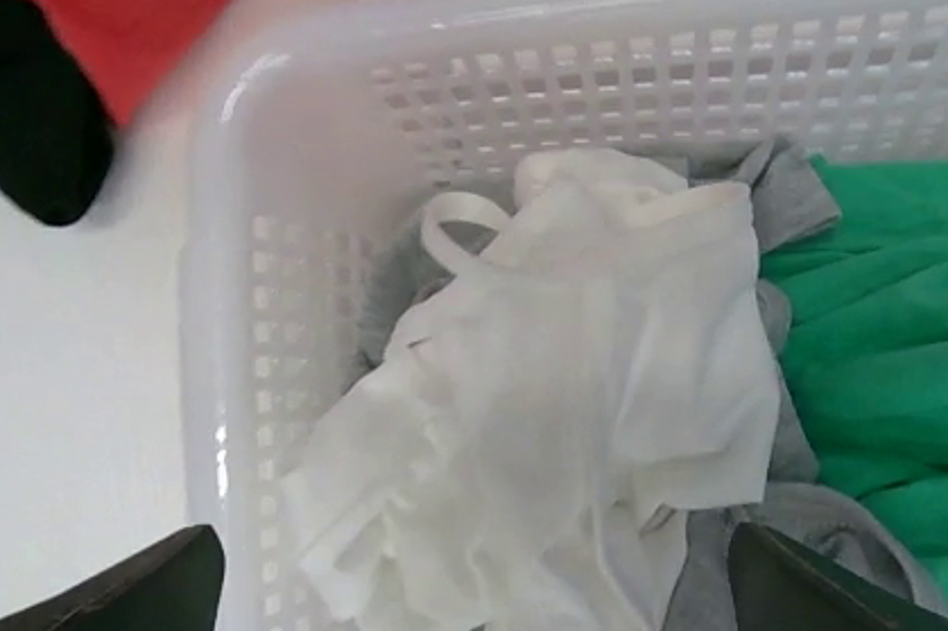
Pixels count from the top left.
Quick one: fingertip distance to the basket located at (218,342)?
Estimated at 136 millimetres.
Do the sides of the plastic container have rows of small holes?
Yes, its sides have rows of small holes.
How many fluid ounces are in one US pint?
16 fluid ounces
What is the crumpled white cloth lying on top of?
The white cloth is lying on top of grey fabric.
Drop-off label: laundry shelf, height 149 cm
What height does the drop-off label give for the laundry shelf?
The label gives a height of 149 cm.
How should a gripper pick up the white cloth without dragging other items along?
Pinch a raised fold of the white cloth gently and lift it slowly straight up, so the fabric around it stays behind.
